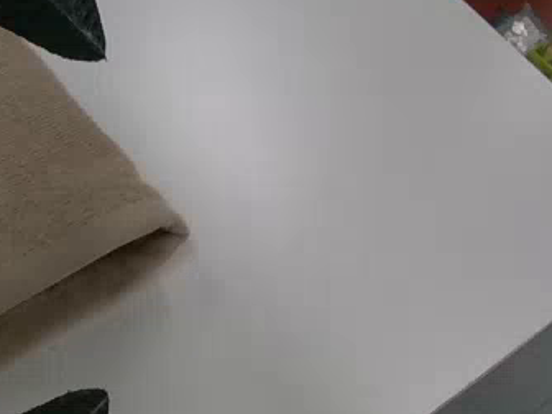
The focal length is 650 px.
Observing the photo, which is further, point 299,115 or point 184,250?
point 299,115

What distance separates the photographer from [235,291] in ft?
0.95

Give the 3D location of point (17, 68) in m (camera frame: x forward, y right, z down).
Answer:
(0.328, -0.122, -0.066)

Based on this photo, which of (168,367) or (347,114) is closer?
(168,367)

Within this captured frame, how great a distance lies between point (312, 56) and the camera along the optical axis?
1.382 feet

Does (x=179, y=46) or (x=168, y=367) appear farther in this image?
(x=179, y=46)

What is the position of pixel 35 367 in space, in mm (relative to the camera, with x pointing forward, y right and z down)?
(245, -86, 58)

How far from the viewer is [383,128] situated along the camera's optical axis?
0.39 metres

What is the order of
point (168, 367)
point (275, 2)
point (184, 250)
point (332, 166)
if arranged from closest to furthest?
point (168, 367) → point (184, 250) → point (332, 166) → point (275, 2)

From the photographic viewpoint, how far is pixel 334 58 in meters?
0.43

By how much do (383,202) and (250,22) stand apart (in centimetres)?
15.7

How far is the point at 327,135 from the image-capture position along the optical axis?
37.6 cm

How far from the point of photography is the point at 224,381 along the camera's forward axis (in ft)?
0.85

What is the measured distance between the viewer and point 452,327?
0.31 m

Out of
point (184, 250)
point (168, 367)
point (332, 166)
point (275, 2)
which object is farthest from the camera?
point (275, 2)

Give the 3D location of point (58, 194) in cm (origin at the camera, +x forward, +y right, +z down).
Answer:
(28.1, -8.9, -0.5)

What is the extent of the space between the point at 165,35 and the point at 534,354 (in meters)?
1.26

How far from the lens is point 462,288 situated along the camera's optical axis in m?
0.33

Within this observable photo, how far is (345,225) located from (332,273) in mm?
33

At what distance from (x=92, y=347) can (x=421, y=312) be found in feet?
0.49

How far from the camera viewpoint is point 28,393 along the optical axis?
0.24m

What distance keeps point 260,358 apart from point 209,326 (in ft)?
0.08

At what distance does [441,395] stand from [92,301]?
0.15 meters
